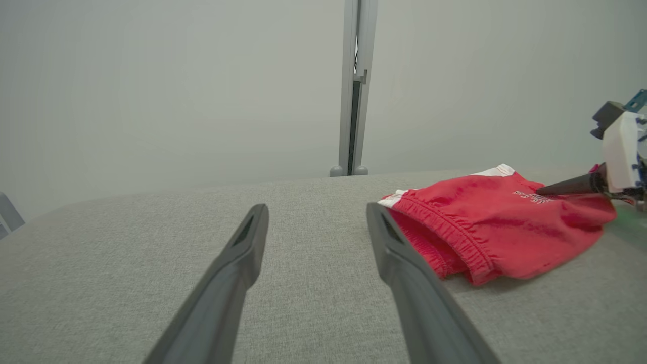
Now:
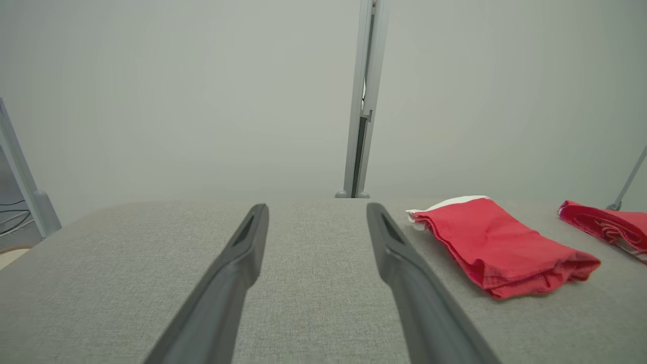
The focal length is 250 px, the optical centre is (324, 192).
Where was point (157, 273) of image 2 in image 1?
[102, 300]
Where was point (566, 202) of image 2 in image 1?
[596, 166]
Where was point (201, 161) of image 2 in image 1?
[174, 144]
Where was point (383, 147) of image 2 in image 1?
[381, 114]
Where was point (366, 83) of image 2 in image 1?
[358, 39]
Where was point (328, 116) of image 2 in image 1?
[316, 81]
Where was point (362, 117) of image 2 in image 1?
[355, 81]
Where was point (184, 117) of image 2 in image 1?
[147, 92]
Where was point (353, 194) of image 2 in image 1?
[349, 169]
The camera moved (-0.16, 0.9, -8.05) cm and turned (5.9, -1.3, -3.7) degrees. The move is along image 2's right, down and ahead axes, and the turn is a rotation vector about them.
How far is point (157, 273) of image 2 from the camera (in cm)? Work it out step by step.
Match in image 1: (102, 300)
Lens distortion: too large to triangulate
Depth ≈ 28.1 cm
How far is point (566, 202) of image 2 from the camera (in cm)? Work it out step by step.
Match in image 1: (596, 166)
Lens distortion: too large to triangulate
Depth ≈ 49.4 cm
